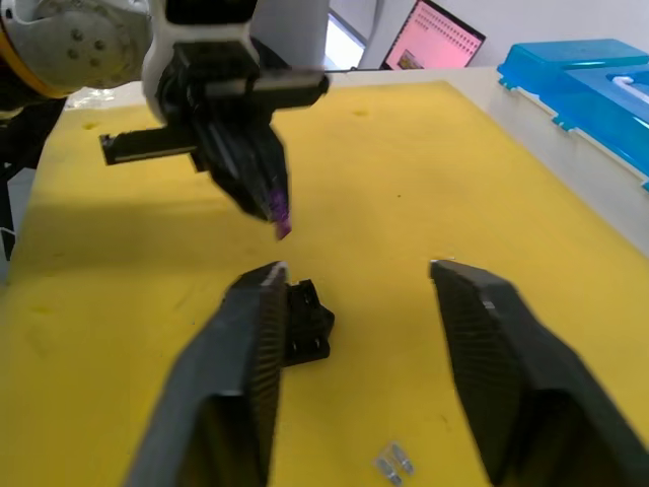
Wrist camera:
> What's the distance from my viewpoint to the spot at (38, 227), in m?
The camera sees the spot at (38, 227) at a depth of 0.314 m.
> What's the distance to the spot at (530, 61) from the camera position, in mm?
Measured from the camera, the spot at (530, 61) is 498 mm away.
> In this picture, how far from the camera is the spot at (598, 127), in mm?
The spot at (598, 127) appears at a camera distance of 431 mm.
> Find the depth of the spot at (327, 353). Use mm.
Along the camera's viewing axis, the spot at (327, 353) is 251 mm out.
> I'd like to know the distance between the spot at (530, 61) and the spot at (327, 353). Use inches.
The direct distance between the spot at (530, 61) and the spot at (327, 353) works out to 18.3 in.
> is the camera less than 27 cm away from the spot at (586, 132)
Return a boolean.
false
